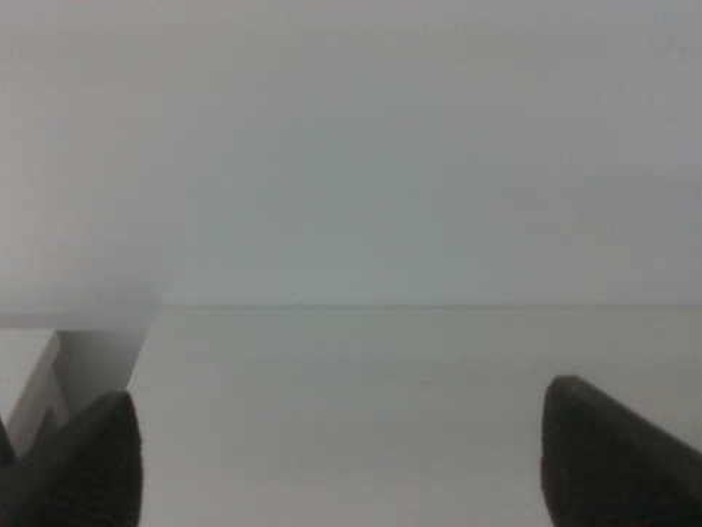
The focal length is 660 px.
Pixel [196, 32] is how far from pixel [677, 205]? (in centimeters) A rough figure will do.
About 49 cm.
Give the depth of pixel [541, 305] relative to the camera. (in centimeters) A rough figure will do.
About 74 cm.
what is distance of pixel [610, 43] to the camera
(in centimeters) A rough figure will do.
About 59 cm.
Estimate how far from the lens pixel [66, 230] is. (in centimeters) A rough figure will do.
About 67 cm.
